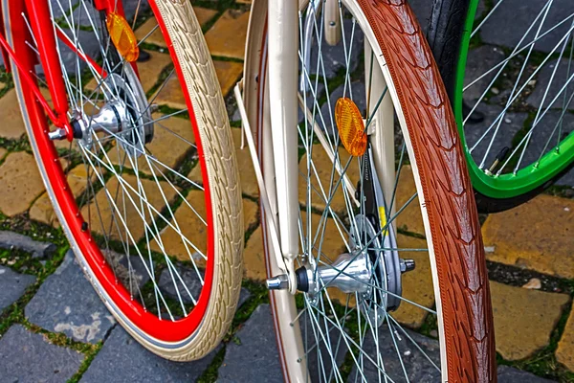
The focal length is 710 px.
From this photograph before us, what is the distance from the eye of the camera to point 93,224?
7.09 ft

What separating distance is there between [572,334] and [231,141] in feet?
3.29

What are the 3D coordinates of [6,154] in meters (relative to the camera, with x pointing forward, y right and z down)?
(2.41, -0.96, -0.13)

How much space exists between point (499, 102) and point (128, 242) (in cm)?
125

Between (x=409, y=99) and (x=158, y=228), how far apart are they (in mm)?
1384

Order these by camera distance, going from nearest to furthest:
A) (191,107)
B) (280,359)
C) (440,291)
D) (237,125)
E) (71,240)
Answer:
1. (440,291)
2. (191,107)
3. (280,359)
4. (71,240)
5. (237,125)

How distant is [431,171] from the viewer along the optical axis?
841 mm

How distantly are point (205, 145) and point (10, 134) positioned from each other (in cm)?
151

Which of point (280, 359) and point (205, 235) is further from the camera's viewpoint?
point (205, 235)

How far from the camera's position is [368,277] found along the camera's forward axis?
1.19 meters

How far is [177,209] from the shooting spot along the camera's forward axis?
2.17 metres

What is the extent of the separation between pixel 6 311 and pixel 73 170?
0.54m

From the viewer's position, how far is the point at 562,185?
6.64 feet

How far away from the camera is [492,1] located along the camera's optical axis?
255 centimetres

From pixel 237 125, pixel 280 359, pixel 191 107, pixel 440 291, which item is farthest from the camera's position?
pixel 237 125

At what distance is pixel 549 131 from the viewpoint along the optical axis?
2.15 meters

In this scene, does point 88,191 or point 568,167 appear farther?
point 88,191

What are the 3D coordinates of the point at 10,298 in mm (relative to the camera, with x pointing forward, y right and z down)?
(1999, -783, 302)

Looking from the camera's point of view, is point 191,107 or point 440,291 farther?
point 191,107

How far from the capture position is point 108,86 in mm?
1708

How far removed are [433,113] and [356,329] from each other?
1018 mm

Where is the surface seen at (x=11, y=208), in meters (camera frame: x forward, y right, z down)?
(2.25, -0.88, 0.05)

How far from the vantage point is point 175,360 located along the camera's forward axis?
165cm
